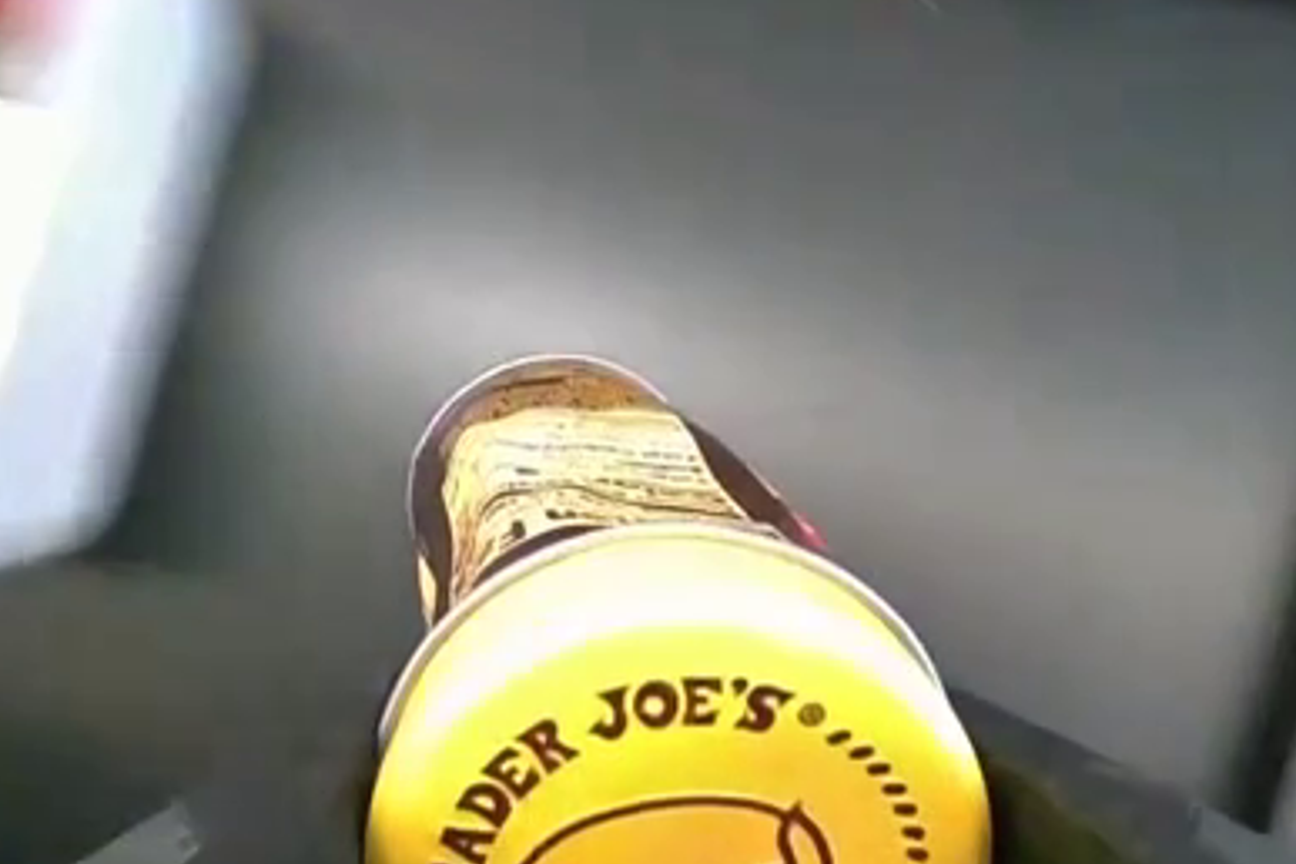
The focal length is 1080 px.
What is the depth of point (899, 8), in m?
0.267
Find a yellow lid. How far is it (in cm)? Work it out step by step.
Position in the image: (678, 812)
Opposite edges: (370, 825), (986, 825)
Apparent size = 986 - 370 = 616 px
True size ≈ 4.5 cm
Distance from the camera = focal length · true size / apparent size = 1080 · 4.5 / 616 = 7.9 cm
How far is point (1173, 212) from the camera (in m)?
0.258
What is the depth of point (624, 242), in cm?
27.9
